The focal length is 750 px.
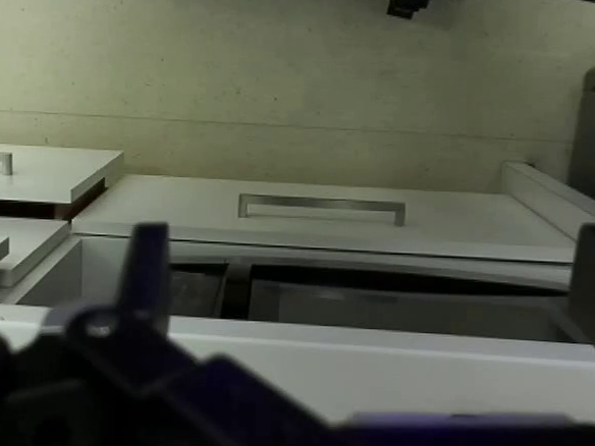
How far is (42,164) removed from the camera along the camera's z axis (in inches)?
49.22

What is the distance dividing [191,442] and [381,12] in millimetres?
1464

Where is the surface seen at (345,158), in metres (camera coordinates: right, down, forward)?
(0.097, -0.134, 1.544)

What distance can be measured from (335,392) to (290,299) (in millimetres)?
336

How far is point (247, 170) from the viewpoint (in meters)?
1.54

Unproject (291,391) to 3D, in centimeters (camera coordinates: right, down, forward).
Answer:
(-0.6, 13.6, 62.0)

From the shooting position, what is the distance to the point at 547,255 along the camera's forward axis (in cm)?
109.8

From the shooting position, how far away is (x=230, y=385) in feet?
0.31

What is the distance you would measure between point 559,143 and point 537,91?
0.380 ft

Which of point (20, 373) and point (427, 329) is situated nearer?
point (20, 373)

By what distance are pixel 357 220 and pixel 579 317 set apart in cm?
103.8

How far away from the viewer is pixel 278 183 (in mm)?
1455

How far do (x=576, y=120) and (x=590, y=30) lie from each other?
0.583ft

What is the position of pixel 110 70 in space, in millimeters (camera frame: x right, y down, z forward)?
(-385, -313, 1494)

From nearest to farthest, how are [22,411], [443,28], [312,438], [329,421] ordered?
[312,438], [22,411], [329,421], [443,28]

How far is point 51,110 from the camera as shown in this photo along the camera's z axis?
1509 mm

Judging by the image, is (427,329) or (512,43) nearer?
(427,329)

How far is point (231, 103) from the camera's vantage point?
1.51m

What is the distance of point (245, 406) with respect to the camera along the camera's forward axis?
9.2 cm

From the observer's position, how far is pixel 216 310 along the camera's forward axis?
2.829 ft

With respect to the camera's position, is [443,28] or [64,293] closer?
[64,293]

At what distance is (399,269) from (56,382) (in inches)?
37.47

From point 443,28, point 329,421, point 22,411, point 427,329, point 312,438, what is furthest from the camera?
point 443,28
